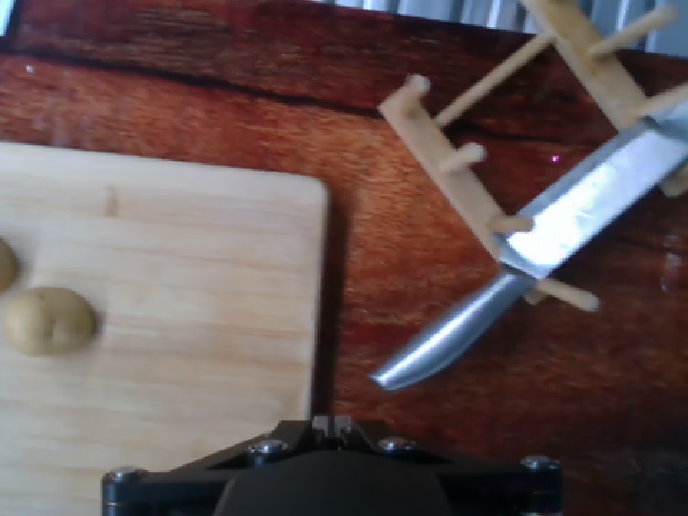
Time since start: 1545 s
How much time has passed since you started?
1545 seconds have passed since the start.

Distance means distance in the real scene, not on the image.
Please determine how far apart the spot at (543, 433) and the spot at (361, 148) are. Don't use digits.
Twenty-two centimetres

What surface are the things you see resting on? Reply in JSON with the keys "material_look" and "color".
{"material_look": "wood grain", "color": "reddish-brown"}

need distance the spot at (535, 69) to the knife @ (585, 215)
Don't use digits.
Ten centimetres

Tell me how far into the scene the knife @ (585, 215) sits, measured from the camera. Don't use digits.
Thirty-nine centimetres

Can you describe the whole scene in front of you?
I'm looking down at a reddish-brown wooden surface. A light wooden board with two round, tan, potato-like items is on the left, and a metal knife rests on a wooden rack with pegs on the right. Part of a dark gripper shows at the bottom edge.

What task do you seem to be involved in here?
Possibly food preparation

